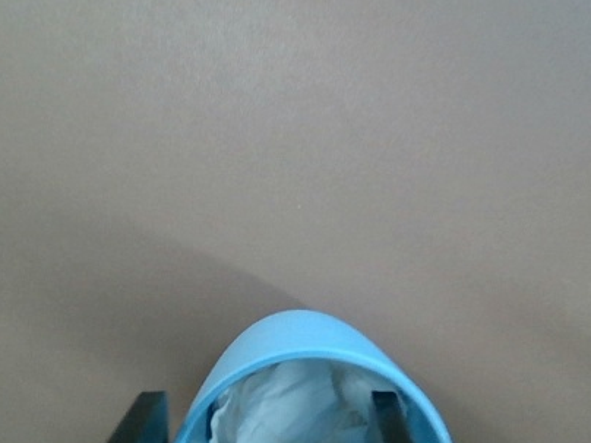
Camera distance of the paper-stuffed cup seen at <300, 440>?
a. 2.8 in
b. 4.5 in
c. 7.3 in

c

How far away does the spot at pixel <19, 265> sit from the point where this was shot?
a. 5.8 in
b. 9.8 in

b

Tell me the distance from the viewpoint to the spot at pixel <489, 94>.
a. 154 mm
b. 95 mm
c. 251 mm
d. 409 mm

c

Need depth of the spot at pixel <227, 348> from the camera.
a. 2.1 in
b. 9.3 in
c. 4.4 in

b

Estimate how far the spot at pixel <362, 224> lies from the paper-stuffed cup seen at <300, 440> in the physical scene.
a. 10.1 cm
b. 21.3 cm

a

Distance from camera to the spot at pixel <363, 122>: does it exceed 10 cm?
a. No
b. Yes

b

